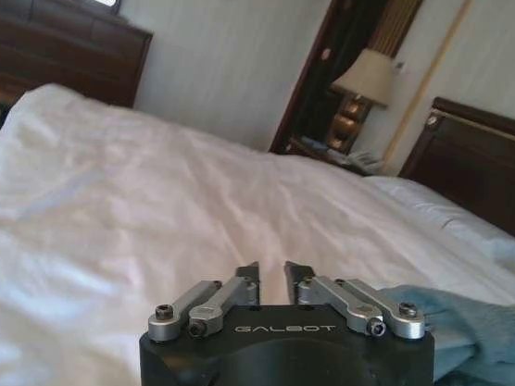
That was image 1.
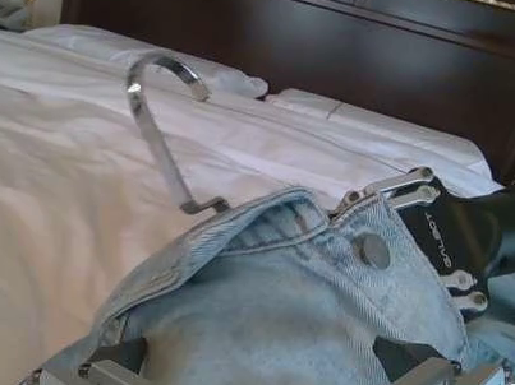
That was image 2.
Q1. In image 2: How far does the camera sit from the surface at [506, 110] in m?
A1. approx. 1.76 metres

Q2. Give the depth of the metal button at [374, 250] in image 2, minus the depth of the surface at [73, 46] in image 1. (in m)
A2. -2.24 metres

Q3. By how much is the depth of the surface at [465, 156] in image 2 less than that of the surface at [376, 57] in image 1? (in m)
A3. 0.99 metres

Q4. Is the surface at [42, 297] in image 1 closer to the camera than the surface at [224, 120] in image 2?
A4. yes

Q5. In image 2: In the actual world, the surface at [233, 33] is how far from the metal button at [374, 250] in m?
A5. approx. 1.86 metres

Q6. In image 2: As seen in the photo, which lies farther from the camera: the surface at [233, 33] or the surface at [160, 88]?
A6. the surface at [233, 33]

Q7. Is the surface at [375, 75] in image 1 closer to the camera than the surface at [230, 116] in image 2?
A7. no

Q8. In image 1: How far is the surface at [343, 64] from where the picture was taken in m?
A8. approx. 3.65 metres

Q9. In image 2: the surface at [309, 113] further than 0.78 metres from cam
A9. yes

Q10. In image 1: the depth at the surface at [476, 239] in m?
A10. approx. 1.57 metres

